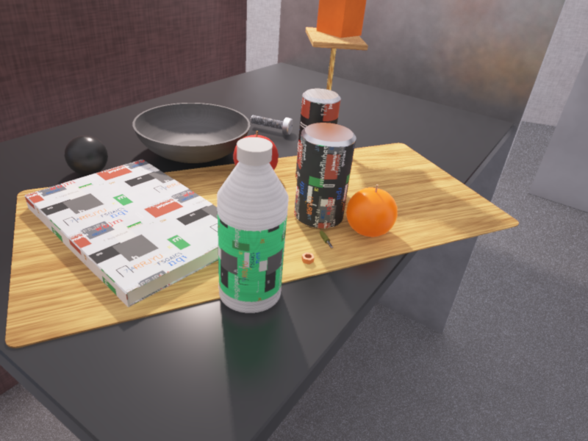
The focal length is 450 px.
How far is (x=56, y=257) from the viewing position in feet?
1.629

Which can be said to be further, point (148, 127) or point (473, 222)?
point (148, 127)

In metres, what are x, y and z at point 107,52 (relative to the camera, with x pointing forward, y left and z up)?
(0.976, 0.403, 0.363)

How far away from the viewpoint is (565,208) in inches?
81.09

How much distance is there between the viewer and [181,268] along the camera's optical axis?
47.8 centimetres

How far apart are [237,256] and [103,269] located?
0.150 m

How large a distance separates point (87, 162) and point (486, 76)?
82.4 centimetres

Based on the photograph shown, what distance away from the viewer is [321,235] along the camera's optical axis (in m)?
0.563

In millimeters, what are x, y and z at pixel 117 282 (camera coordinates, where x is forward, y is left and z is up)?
(444, 174, -61)

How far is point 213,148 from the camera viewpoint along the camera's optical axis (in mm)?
658

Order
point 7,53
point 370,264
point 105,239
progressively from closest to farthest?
point 105,239 → point 370,264 → point 7,53

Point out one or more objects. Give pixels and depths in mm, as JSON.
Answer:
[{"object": "bolt", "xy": [274, 123], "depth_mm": 832}, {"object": "bowl", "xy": [191, 131], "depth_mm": 785}, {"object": "bottle", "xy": [251, 230], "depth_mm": 394}, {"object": "book", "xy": [131, 227], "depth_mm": 522}]

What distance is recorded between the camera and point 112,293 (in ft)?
1.499

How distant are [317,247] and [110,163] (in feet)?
1.186

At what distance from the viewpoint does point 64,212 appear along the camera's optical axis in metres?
0.536

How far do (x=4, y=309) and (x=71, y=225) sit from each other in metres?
0.118

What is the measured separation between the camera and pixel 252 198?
1.262 ft

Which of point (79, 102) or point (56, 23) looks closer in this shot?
point (56, 23)
